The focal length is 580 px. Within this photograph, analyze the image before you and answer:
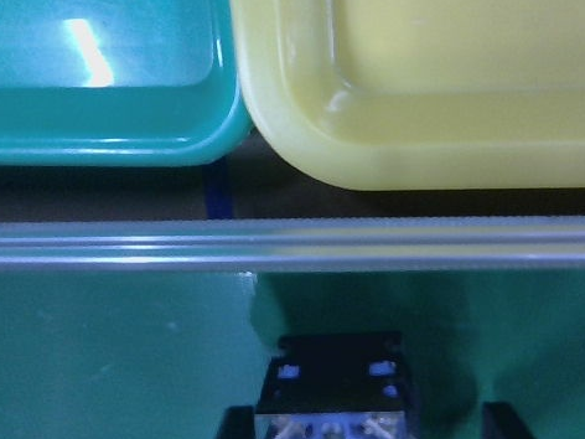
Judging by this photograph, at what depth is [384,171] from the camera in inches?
6.62

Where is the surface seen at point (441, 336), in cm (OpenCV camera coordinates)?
(4.0, 3.1, 15.2)

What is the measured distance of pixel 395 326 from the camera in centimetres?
14.9

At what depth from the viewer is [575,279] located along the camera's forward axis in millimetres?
145

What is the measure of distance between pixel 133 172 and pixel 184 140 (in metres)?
0.042

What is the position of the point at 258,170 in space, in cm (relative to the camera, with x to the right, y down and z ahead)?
(-1.2, -1.7, 20.7)

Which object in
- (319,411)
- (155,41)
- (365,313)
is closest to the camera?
(319,411)

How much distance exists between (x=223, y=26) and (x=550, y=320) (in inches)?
4.96

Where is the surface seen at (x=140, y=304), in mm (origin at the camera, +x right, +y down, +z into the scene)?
(-42, 24, 164)

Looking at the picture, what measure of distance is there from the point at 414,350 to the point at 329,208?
0.226 feet

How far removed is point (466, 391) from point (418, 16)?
0.368 ft

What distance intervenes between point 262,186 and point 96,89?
0.215ft

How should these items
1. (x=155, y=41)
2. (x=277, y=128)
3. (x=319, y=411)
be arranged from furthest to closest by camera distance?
(x=155, y=41)
(x=277, y=128)
(x=319, y=411)

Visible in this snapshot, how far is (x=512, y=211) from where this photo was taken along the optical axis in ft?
0.583

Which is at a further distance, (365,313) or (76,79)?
(76,79)

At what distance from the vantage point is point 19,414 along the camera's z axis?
182 mm

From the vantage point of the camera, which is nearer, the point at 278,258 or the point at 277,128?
the point at 278,258

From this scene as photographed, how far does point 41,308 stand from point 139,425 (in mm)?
46

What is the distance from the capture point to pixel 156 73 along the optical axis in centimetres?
19.8

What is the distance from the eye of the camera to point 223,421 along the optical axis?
0.439 ft

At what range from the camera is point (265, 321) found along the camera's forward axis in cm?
15.6

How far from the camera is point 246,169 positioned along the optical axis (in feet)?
0.680

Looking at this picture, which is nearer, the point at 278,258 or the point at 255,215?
the point at 278,258
